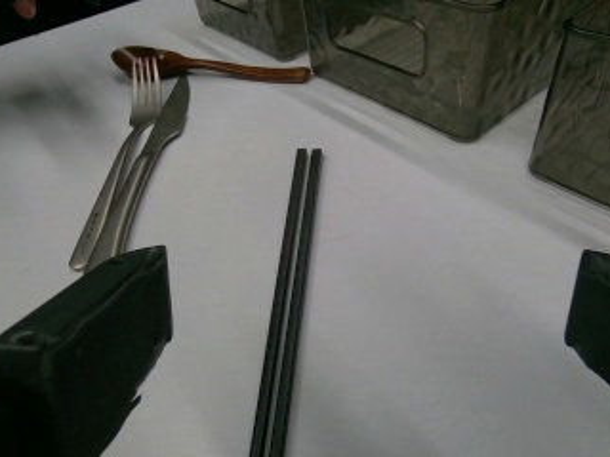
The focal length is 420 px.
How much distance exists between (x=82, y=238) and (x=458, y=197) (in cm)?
20.2

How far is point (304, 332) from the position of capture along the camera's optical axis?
0.172 meters

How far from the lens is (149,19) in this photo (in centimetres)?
47.2

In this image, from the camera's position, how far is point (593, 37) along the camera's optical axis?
0.156 m

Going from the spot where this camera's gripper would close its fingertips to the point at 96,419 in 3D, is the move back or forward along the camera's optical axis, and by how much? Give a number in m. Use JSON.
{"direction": "back", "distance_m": 0.047}

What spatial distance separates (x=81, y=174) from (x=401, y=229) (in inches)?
8.49

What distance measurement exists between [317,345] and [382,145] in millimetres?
133

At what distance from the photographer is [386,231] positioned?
7.90 inches

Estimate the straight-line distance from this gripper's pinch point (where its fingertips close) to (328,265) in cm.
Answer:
8.2

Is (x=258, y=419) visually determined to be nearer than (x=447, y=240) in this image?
Yes

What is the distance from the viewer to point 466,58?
0.670ft

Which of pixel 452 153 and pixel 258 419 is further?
pixel 452 153

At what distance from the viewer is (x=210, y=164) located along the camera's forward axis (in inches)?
10.45

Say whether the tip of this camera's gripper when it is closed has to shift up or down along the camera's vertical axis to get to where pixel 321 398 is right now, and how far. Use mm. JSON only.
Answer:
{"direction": "down", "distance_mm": 56}

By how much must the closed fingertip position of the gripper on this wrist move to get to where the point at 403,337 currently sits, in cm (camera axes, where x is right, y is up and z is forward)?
(2.4, -3.7, 4.9)

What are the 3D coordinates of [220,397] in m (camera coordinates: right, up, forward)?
(-0.032, -0.064, 0.159)

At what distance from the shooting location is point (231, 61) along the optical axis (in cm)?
36.4

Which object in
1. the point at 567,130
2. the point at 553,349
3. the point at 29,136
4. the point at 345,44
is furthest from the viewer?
the point at 29,136

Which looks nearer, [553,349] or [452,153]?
[553,349]

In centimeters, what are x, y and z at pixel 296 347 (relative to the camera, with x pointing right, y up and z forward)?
(-0.3, -4.8, 16.7)

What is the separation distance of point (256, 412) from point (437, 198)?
13.1 cm

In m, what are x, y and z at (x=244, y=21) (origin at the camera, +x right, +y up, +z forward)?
(-0.051, 0.179, 0.359)

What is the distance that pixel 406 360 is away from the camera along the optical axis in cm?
15.4

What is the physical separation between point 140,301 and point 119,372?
1.2 centimetres

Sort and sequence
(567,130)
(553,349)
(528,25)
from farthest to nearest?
(528,25)
(567,130)
(553,349)

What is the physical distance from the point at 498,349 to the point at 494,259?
4.3cm

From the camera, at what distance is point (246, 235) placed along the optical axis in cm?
21.7
